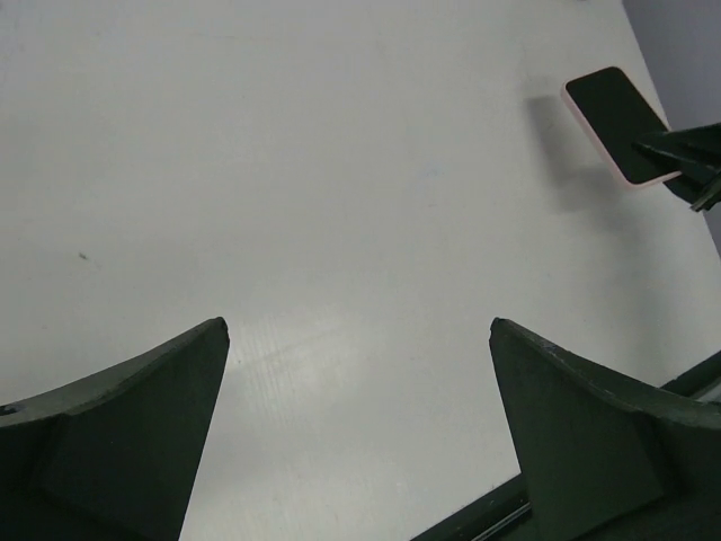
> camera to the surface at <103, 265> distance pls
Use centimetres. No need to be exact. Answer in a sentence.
Along the camera's viewing axis, the surface at <103, 265> is 30 centimetres out.
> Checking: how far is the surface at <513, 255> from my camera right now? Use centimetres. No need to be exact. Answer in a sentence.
From the lens, the surface at <513, 255> is about 47 centimetres away.
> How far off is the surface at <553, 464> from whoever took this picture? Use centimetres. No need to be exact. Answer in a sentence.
From where the picture was taken, the surface at <553, 464> is about 10 centimetres away.
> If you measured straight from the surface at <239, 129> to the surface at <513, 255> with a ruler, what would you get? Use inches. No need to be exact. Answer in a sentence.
Between the surface at <239, 129> and the surface at <513, 255>, the distance is 12 inches.
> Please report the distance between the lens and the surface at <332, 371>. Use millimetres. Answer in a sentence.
The surface at <332, 371> is at a depth of 354 millimetres.
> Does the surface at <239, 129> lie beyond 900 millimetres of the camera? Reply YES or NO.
NO
